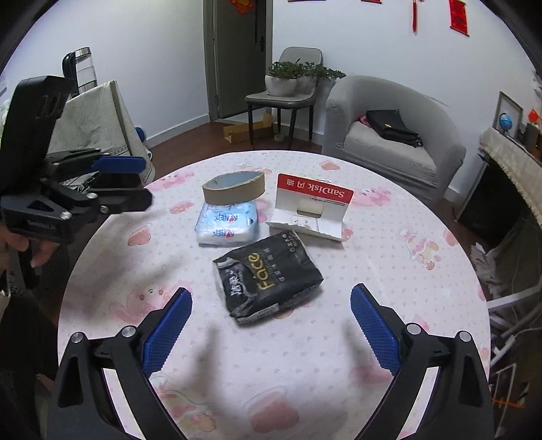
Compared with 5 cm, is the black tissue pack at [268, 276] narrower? no
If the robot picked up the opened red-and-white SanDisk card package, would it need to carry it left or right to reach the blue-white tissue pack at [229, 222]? left
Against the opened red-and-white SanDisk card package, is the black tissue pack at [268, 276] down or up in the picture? down
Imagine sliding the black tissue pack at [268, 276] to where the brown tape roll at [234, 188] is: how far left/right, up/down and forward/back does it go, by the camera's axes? left: 3.3 cm; up: 7.3 cm; forward: 4.9 cm
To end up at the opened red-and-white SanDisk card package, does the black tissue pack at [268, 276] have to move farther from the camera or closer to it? farther
